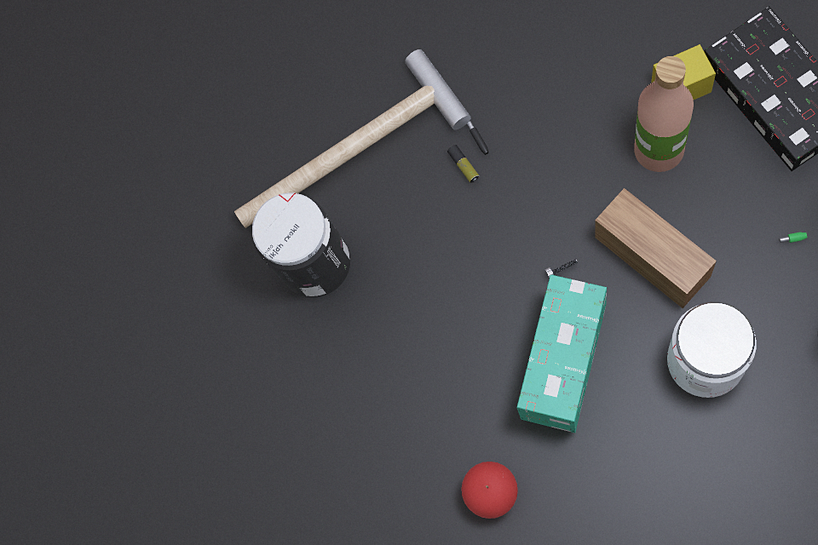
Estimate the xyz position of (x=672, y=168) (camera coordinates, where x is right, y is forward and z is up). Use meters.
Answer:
(0.317, 1.517, 0.125)

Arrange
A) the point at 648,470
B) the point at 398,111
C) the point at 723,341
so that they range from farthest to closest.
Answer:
the point at 398,111 > the point at 648,470 > the point at 723,341

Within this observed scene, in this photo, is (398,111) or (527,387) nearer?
(527,387)

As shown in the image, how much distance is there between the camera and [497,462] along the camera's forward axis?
142.0 centimetres

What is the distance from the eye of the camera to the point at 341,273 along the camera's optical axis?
1509mm

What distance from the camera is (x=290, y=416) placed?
1.503m

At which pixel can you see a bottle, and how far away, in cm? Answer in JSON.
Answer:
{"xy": [664, 117], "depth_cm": 137.2}

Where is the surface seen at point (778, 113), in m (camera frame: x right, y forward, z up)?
(0.432, 1.477, 0.186)

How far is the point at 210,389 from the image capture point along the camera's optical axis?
1525 millimetres

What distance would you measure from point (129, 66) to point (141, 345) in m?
0.376

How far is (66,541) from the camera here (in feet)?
4.924

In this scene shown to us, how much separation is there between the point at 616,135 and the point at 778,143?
0.624 feet

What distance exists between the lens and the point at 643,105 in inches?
54.52

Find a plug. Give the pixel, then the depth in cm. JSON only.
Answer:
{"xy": [478, 138], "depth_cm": 155.3}

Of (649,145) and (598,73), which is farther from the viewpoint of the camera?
(598,73)

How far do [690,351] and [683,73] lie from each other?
0.291m

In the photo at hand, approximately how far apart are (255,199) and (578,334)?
44.1 cm

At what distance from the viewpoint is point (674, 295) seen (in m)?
1.450

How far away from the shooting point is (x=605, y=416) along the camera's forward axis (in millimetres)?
1452
